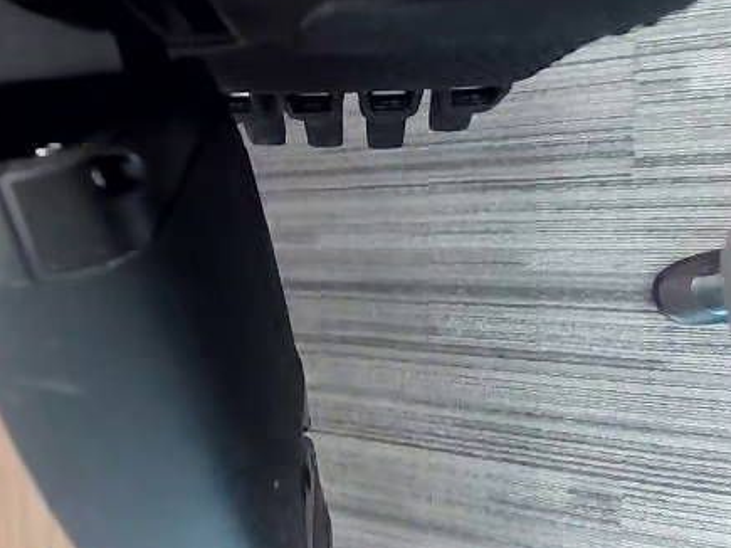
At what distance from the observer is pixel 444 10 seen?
51 mm

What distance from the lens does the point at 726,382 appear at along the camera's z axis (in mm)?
535

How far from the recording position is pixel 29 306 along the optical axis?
5.4 cm

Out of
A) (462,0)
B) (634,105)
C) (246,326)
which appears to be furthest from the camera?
(634,105)

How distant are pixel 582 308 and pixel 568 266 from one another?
0.046 metres

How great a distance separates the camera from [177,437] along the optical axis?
0.215ft

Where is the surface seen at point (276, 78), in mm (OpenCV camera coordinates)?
(-12, -27, 68)

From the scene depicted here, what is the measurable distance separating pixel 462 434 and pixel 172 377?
23.94 inches

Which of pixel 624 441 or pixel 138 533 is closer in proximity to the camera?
pixel 138 533

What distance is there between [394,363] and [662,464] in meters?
0.295

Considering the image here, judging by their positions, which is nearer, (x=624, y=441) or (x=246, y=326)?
(x=246, y=326)

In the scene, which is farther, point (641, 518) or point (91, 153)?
point (641, 518)

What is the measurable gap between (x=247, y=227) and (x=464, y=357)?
56.4 centimetres

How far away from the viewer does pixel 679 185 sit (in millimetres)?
511

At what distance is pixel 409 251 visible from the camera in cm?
61.1

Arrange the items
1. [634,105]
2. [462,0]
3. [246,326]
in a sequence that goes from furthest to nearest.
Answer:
1. [634,105]
2. [246,326]
3. [462,0]

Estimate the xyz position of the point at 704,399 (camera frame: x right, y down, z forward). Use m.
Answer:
(0.338, 0.123, 0.544)

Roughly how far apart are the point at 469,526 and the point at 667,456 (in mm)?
233

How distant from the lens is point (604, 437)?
0.581 metres

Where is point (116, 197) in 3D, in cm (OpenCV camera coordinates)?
(-2.7, -0.8, 5.2)

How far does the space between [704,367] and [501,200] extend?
0.256 m

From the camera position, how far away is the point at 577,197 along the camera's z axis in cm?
54.2

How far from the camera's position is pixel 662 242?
52.3 cm
